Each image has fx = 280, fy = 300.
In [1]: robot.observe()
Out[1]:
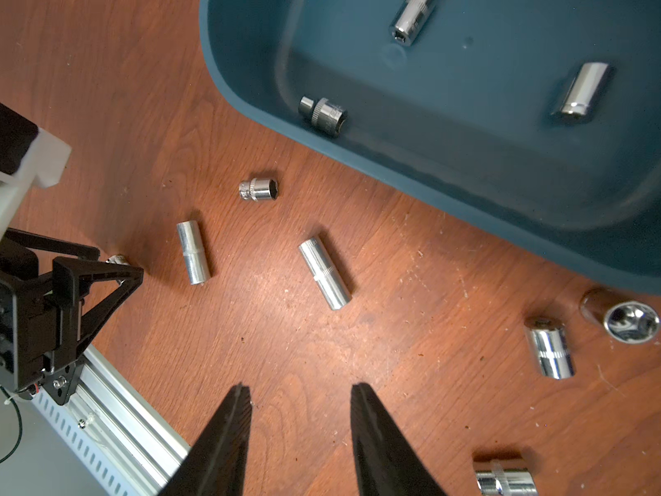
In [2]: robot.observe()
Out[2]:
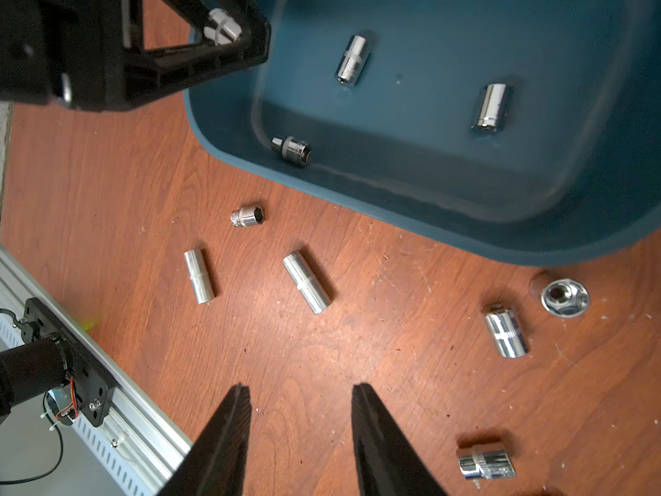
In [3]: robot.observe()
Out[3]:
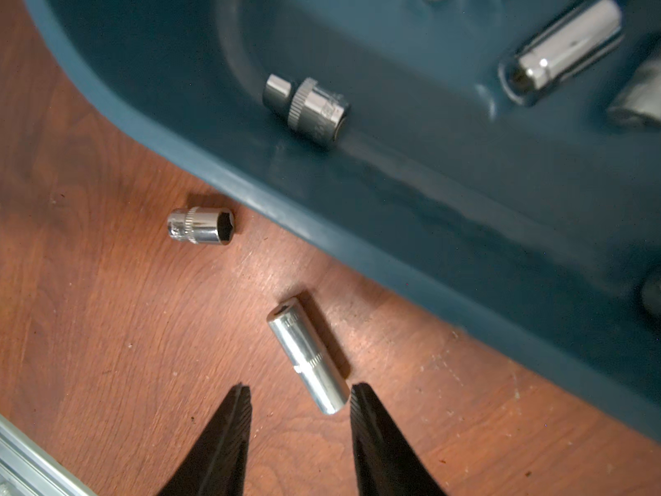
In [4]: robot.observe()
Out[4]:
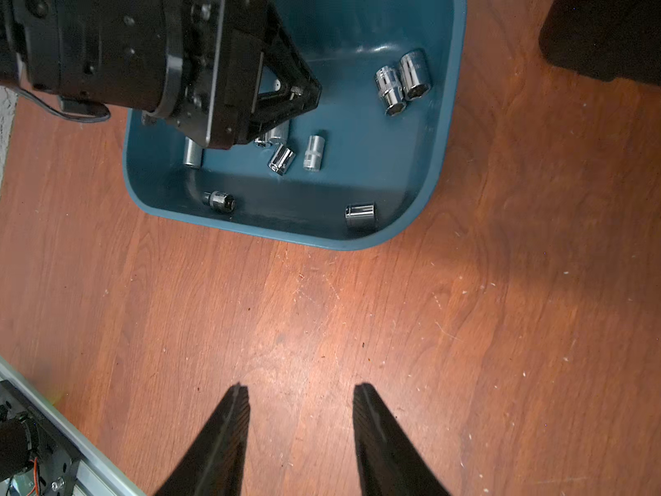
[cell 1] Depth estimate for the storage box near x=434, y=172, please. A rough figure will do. 7 inches
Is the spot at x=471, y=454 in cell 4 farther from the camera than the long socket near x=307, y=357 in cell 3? yep
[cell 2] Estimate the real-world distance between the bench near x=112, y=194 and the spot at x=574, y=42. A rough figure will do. 16 inches
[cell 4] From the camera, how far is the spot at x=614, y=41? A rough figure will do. 6 inches
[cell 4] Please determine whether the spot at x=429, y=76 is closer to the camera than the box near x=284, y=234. nope
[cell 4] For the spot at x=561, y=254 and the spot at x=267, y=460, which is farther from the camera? the spot at x=267, y=460
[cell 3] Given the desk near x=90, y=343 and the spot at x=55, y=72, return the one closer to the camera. the spot at x=55, y=72
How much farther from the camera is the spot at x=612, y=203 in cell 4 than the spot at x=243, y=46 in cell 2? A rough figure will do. 1 inch
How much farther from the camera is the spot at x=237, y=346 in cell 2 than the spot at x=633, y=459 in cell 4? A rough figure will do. 3 inches
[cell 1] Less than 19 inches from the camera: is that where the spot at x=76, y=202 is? yep
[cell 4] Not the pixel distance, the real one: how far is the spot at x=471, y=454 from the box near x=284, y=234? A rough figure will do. 7 inches
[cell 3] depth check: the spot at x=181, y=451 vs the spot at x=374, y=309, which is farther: the spot at x=181, y=451
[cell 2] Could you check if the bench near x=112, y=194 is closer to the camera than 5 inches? nope
